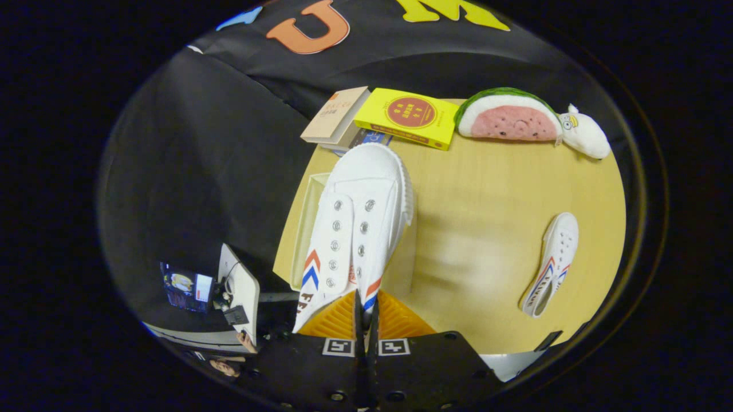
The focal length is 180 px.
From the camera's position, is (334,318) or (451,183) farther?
(451,183)

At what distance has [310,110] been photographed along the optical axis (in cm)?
77.5

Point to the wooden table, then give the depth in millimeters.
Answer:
(481, 229), 340 millimeters

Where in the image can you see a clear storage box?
(306, 226)

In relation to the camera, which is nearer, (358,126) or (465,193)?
(465,193)

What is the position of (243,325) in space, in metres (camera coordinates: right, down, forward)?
(-0.669, 0.687, 0.581)

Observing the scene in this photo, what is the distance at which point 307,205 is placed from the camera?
0.36 m

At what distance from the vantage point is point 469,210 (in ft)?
1.20

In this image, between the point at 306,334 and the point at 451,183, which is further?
the point at 451,183

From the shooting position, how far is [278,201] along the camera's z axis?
3.139 ft

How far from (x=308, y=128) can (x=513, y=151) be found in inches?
24.64

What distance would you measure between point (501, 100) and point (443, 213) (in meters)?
0.34

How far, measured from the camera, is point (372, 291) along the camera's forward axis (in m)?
0.12

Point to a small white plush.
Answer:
(587, 134)

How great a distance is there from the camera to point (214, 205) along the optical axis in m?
0.68

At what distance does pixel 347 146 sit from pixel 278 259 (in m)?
0.50

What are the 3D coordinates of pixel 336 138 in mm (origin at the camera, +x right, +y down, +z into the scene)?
(-101, -236, 486)

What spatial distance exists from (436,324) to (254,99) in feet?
3.86

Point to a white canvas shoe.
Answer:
(358, 229)

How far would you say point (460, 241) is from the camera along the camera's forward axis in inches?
13.93

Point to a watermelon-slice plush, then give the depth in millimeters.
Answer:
[509, 117], 266 millimeters

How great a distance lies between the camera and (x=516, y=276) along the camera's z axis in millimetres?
267

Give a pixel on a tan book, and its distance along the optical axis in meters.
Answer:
(335, 114), 0.499 meters
